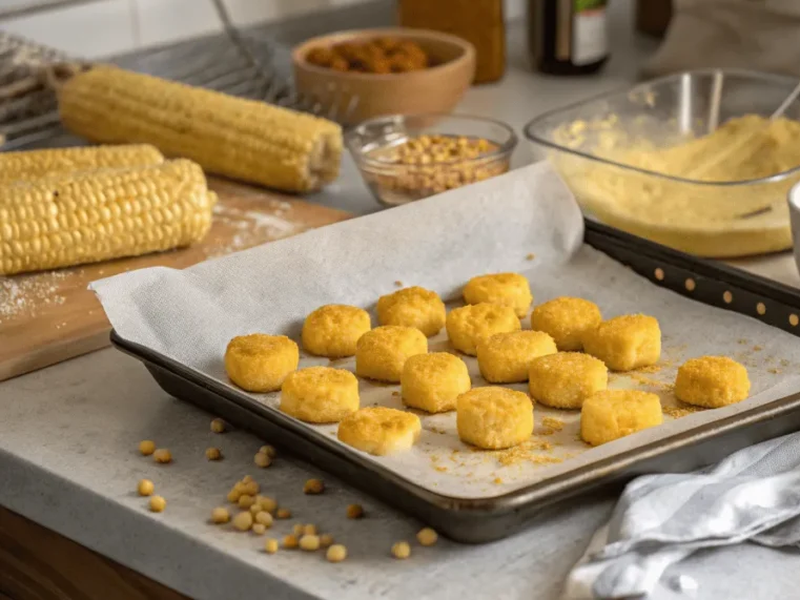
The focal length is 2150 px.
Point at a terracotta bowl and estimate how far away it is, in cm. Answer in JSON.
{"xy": [387, 88], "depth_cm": 144.9}
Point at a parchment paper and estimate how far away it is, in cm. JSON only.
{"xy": [446, 266], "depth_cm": 121.2}
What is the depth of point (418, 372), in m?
1.058
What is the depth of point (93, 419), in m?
1.068
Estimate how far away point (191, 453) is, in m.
1.032
